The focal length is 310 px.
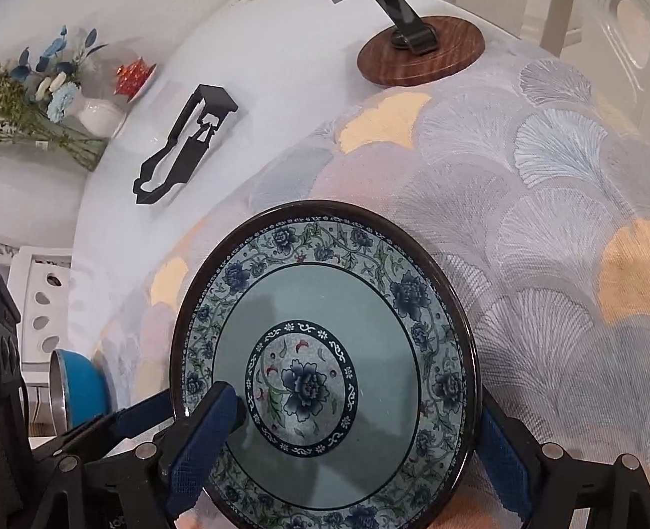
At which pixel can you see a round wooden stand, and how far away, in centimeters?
[419,49], 15.6 centimeters

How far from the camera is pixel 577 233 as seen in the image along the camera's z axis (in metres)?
0.096

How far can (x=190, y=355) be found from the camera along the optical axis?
171mm

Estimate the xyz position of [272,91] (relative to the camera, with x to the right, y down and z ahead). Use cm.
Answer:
(-5.0, -16.4, 25.5)

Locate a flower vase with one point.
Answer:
(99, 115)

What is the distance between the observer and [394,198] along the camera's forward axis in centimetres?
14.4

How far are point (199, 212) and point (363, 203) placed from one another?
16.5 centimetres

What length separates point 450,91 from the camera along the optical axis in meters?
0.144

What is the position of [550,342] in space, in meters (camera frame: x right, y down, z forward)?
(0.087, 0.028, 0.093)

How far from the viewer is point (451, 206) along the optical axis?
0.129m

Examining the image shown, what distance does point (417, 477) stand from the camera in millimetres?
99

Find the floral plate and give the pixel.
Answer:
(324, 383)

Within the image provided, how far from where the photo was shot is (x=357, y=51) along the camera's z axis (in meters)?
0.216

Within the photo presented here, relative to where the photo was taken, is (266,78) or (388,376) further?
(266,78)

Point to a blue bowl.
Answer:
(78, 388)

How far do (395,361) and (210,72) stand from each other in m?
0.442

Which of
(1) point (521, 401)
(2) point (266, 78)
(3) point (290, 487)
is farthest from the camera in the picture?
(2) point (266, 78)

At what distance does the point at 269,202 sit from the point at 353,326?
95 mm

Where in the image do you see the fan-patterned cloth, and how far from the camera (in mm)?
(564, 269), 96 mm

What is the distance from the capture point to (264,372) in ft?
0.491

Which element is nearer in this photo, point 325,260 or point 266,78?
point 325,260

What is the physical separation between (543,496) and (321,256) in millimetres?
129
